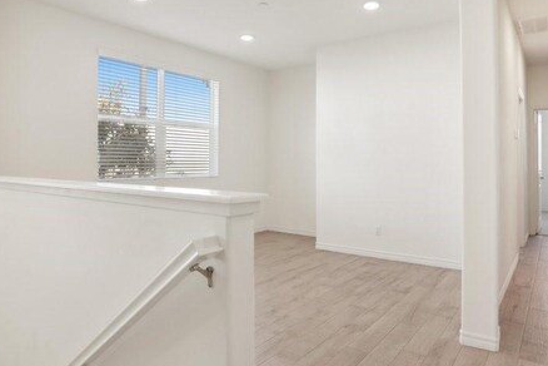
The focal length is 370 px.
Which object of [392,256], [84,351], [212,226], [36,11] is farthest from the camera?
[392,256]

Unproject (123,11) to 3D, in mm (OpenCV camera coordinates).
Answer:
(-1640, -1883, 4208)

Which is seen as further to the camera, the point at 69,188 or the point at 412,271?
the point at 412,271

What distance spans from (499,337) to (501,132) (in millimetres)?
1701

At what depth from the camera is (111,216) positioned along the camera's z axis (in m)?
1.92

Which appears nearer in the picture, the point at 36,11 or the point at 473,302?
the point at 473,302

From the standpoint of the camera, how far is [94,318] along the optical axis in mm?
2117

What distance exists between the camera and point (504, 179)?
11.2 ft

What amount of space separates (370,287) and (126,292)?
258 cm

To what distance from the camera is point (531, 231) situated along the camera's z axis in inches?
239

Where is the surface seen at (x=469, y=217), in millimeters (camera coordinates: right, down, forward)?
(1349, 235, 2470)

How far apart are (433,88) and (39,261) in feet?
13.9

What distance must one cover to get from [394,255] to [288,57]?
11.4ft

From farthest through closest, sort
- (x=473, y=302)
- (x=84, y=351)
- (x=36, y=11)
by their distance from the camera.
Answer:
(x=36, y=11)
(x=473, y=302)
(x=84, y=351)

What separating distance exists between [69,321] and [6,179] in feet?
3.77

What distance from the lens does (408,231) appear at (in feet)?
15.2

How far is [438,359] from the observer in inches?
93.0

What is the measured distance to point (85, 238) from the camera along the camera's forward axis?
6.95 feet

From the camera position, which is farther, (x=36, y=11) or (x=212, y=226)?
(x=36, y=11)

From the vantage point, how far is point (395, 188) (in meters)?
4.74

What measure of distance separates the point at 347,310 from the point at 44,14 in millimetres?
4217

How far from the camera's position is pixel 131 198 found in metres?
1.78

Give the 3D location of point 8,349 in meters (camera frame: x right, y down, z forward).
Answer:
(-1.93, 1.21, 2.96)
